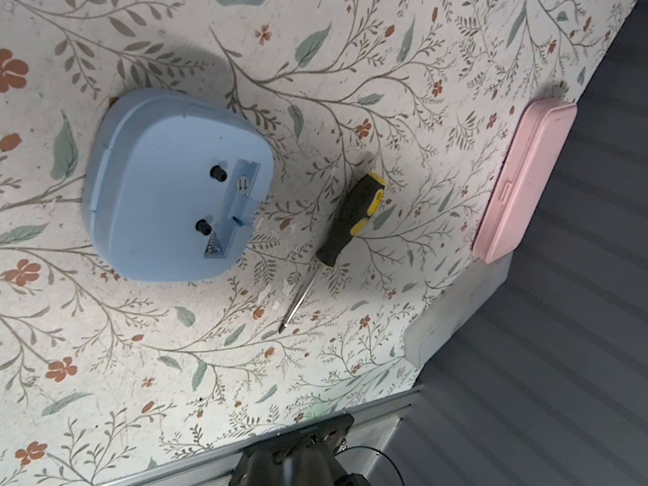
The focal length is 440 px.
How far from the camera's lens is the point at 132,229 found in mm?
199

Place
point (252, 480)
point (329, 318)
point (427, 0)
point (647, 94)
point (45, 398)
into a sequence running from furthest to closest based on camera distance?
1. point (647, 94)
2. point (329, 318)
3. point (427, 0)
4. point (45, 398)
5. point (252, 480)

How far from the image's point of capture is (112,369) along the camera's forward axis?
28.2 cm

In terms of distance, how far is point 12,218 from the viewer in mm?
194

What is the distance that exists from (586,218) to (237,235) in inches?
22.72

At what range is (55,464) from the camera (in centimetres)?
28.6

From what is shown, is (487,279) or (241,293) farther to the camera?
(487,279)

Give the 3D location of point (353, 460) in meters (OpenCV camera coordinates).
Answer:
(0.042, 0.324, 0.719)

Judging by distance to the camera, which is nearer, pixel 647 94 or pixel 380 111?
pixel 380 111

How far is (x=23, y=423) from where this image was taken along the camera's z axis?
25.3 centimetres

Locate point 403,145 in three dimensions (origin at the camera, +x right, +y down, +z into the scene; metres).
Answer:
(0.067, -0.080, 0.393)

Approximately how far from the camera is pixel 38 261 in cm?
21.3

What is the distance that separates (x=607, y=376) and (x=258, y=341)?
49.8cm

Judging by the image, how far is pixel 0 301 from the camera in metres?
0.209

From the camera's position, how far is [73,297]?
0.777 ft

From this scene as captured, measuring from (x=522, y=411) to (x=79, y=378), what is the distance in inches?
24.53

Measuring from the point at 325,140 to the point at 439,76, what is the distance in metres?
0.128
